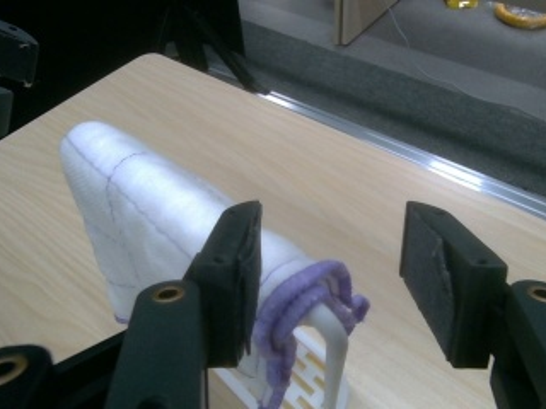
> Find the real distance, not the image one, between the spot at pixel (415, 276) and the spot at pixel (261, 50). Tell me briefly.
Looks like 177.4 centimetres.
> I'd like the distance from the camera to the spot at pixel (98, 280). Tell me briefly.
Approximately 35.5 centimetres.
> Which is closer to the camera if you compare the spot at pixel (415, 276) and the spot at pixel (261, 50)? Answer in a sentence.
The closer one is the spot at pixel (415, 276).
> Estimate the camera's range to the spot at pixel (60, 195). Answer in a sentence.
It's about 42.4 centimetres away.
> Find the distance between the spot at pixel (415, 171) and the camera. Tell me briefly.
Around 39.0 centimetres.
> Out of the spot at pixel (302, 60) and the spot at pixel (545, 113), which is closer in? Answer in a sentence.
The spot at pixel (545, 113) is in front.
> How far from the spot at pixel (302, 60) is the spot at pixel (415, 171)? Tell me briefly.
Looks like 137.8 centimetres.
